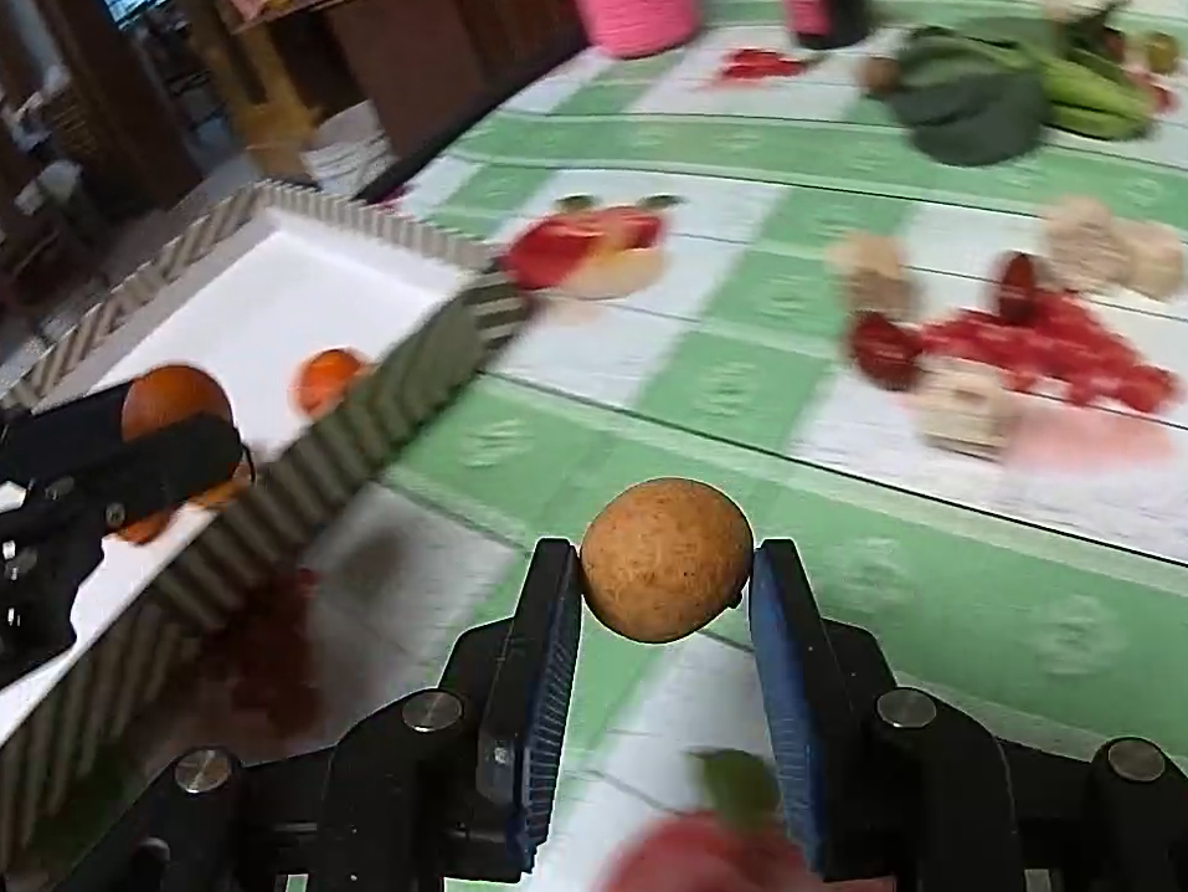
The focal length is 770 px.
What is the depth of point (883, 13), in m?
0.467
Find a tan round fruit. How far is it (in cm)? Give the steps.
Pixel: (668, 550)
Edge pixels: (617, 495), (709, 619)
Size in pixels = sqrt((709 - 617)**2 + (619 - 495)**2) = 154 px
Physical size ~ 2.4 cm
Depth = focal length * physical size / size in pixels = 770 * 2.4 / 154 = 12.0 cm
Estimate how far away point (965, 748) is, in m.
0.070
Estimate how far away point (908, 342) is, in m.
0.226
